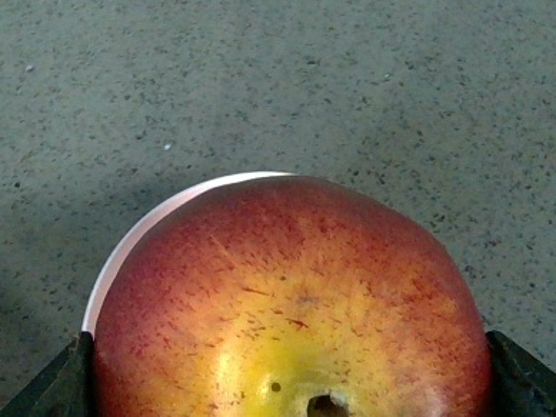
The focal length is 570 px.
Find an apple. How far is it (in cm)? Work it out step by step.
Position in the image: (293, 370)
Edge pixels: (93, 372), (490, 372)
Size in the image = 490 - 93 = 397 px
Real size ≈ 6.2 cm
Distance = focal length * real size / size in the image = 570 * 6.2 / 397 = 8.9 cm
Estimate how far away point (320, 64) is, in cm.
27.8
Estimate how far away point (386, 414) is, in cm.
8.0
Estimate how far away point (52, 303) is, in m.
0.213
